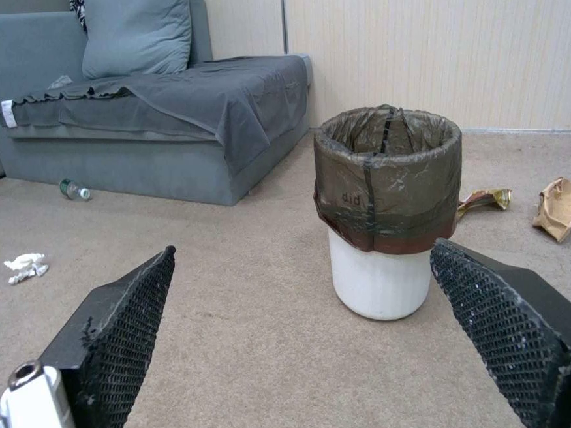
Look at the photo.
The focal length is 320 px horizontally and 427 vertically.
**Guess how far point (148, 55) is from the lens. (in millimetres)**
I'd say 1586 mm.

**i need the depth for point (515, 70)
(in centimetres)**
Around 133.5 cm.

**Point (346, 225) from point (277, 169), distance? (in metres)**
Roughly 0.788 m in a straight line.

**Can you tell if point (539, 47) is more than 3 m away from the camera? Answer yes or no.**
No.

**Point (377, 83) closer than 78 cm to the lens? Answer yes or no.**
No.

